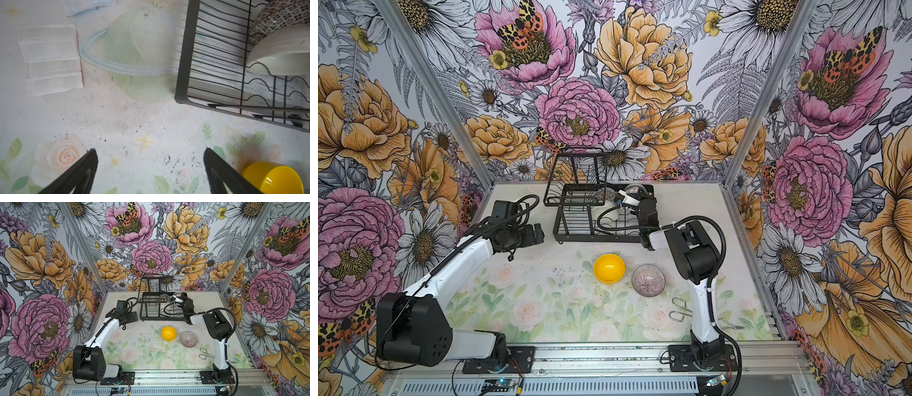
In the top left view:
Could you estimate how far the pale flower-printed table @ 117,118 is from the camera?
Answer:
approximately 8.3 inches
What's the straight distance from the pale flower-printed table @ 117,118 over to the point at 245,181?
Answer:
approximately 7.5 inches
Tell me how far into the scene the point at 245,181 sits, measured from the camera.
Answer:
approximately 2.5 inches
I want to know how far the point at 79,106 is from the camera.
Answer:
approximately 7.9 inches
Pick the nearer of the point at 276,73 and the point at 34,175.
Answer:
the point at 34,175
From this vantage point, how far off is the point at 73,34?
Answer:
approximately 8.0 inches
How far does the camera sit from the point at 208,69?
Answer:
approximately 9.9 inches
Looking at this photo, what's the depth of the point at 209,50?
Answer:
approximately 10.1 inches
